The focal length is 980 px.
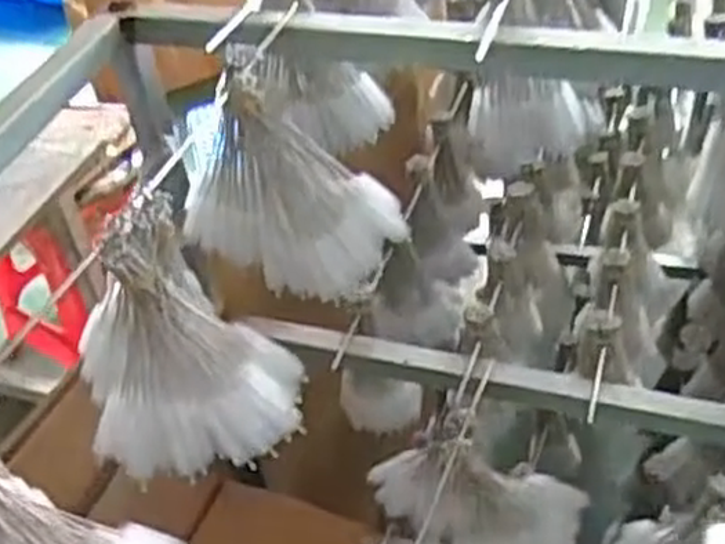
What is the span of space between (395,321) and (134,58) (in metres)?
0.502

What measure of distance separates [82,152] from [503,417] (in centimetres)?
80.9

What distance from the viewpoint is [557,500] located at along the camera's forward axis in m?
1.054

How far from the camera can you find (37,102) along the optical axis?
81.0cm

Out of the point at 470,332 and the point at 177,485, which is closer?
the point at 470,332

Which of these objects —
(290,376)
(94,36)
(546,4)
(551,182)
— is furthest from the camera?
(551,182)

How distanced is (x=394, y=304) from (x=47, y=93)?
1.828 feet

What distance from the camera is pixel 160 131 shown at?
96.1 cm

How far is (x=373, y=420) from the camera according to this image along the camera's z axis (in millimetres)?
1204

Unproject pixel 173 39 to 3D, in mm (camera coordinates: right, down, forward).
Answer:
(-175, -215, 912)

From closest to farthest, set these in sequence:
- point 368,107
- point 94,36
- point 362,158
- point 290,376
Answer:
point 290,376
point 94,36
point 368,107
point 362,158

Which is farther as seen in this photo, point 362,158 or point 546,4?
point 362,158

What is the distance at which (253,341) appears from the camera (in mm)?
756

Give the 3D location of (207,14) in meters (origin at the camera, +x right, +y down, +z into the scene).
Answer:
(-0.143, -0.238, 0.912)

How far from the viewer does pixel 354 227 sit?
839mm

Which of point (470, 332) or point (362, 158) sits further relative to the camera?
point (362, 158)

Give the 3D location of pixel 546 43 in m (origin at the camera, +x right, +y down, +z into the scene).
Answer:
(0.145, -0.181, 0.776)

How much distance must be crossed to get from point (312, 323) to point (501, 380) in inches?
9.83

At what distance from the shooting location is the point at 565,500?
1.057 meters

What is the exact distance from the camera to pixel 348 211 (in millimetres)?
839

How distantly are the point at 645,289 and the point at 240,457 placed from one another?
2.112 ft

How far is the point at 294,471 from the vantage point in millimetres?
1406

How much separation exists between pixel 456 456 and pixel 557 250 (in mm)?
395
